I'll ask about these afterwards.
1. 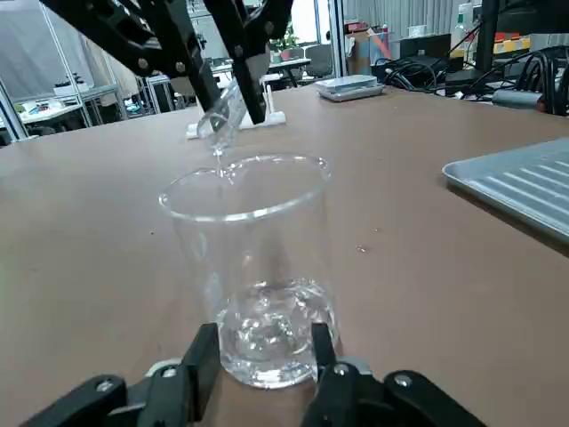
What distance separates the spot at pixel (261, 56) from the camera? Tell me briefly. Approximately 243 mm.
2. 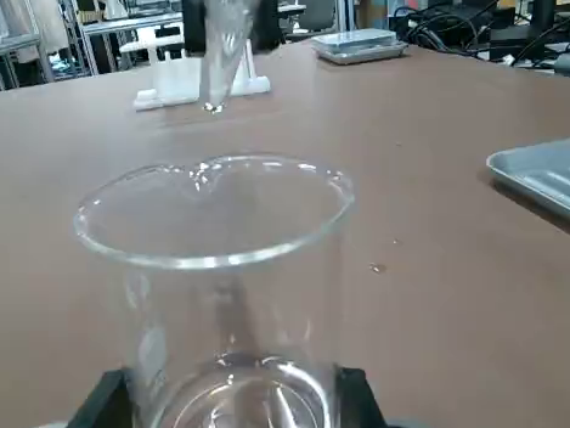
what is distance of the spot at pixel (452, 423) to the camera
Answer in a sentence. I'd estimate 173 mm.
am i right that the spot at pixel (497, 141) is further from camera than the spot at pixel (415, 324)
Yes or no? yes
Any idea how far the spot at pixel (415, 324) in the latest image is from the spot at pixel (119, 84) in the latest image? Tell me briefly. 978 mm or so.
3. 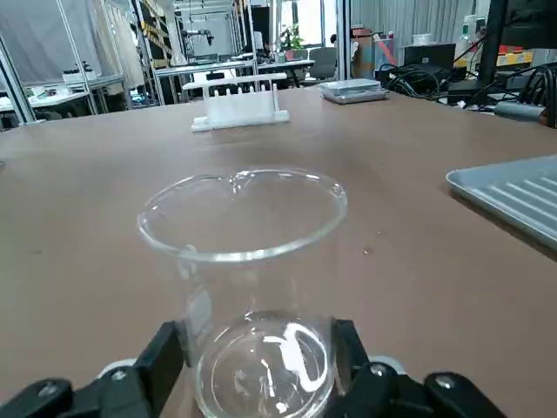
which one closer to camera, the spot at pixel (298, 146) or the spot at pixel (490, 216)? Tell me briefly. the spot at pixel (490, 216)
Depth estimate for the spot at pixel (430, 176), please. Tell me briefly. 391 mm.
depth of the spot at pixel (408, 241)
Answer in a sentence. The camera is 270 mm from the spot at pixel (408, 241).
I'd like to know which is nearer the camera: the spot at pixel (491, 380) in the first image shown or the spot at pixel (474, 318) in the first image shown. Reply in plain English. Going with the spot at pixel (491, 380) in the first image shown.
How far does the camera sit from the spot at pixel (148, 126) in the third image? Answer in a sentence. The depth is 881 mm.
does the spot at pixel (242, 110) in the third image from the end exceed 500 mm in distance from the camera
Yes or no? no
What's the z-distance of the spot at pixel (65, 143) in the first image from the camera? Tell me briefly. Roughly 984 mm from the viewpoint.
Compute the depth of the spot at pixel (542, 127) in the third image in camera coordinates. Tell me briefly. About 527 mm from the camera.
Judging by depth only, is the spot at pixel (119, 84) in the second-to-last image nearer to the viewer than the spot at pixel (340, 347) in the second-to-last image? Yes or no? no
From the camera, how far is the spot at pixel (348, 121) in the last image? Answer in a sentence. Its depth is about 699 mm.
